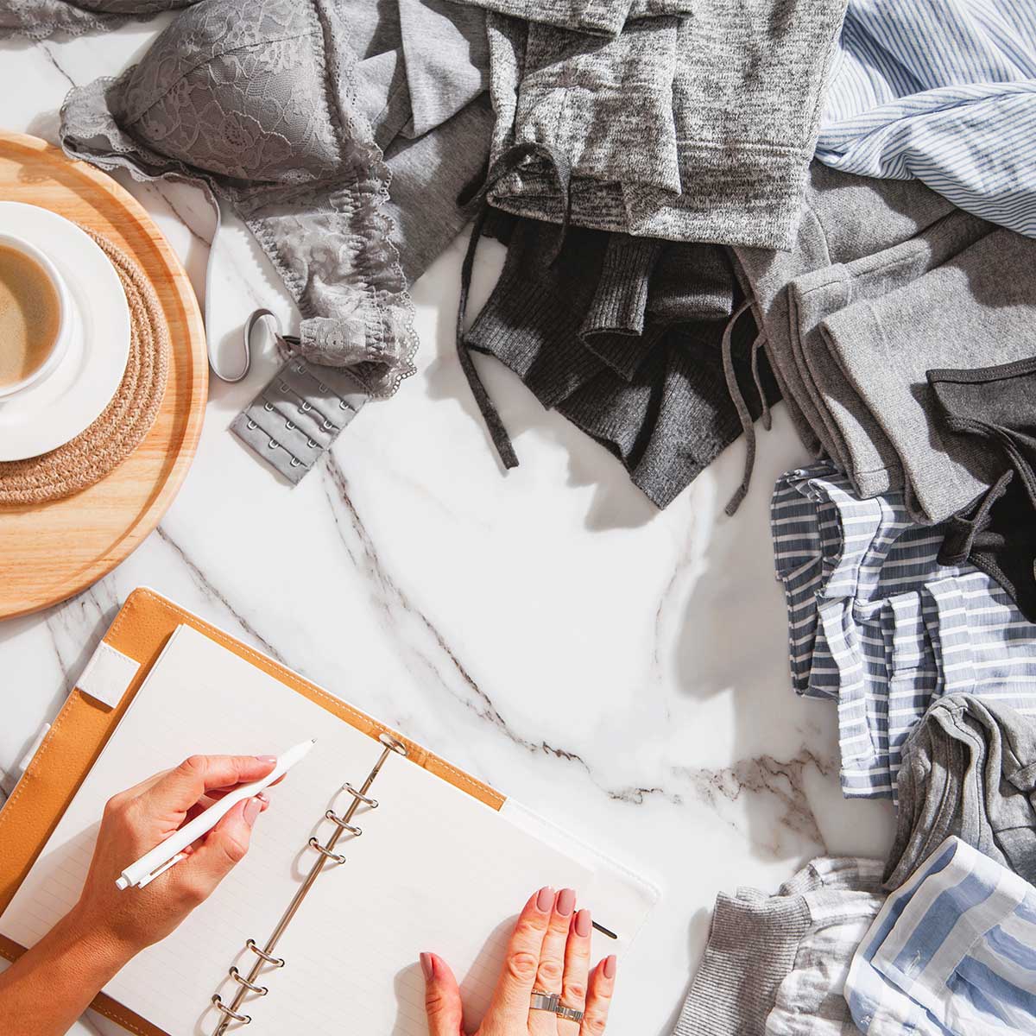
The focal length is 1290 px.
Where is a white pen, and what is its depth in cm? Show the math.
Position in the image: (204, 823)
Edge pixels: (117, 887), (314, 740)
Apparent size = sqrt((314 - 117)**2 + (887 - 740)**2) = 246 px
True size ~ 13.5 cm
Depth = focal length * true size / apparent size = 1290 * 13.5 / 246 = 70.8 cm
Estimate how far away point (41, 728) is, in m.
0.79
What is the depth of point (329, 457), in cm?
81.1
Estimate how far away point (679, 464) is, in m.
0.81
